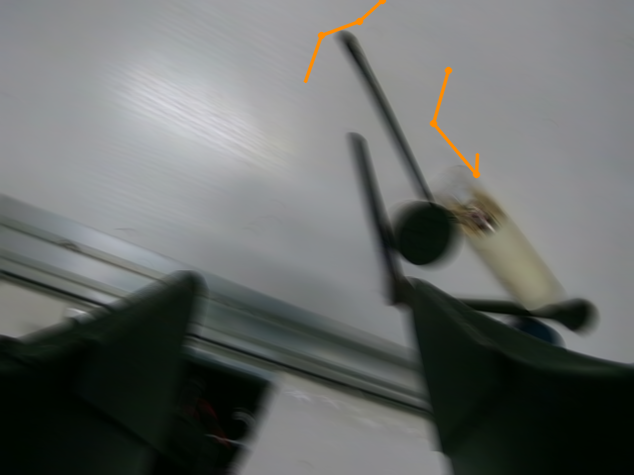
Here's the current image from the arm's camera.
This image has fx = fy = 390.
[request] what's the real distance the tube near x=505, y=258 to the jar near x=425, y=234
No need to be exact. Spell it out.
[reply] eight centimetres
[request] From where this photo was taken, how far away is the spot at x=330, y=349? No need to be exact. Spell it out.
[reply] forty-two centimetres
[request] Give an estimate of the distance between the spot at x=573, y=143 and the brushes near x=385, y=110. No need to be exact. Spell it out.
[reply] twenty-one centimetres
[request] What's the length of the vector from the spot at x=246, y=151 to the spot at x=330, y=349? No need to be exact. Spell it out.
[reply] twenty-three centimetres
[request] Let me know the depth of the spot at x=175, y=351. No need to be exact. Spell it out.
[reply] thirteen centimetres
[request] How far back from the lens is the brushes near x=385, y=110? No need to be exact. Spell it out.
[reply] thirty-seven centimetres
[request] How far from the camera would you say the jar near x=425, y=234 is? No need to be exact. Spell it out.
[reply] thirty-seven centimetres
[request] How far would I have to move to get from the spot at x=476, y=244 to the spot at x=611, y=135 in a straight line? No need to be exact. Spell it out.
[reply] twenty centimetres
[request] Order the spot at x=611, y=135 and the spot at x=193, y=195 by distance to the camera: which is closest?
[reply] the spot at x=193, y=195
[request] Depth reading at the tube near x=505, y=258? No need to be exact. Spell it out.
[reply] thirty-eight centimetres
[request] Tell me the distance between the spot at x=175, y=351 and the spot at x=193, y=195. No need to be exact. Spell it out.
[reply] twenty-five centimetres
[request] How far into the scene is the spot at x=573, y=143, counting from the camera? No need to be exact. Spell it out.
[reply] forty-one centimetres
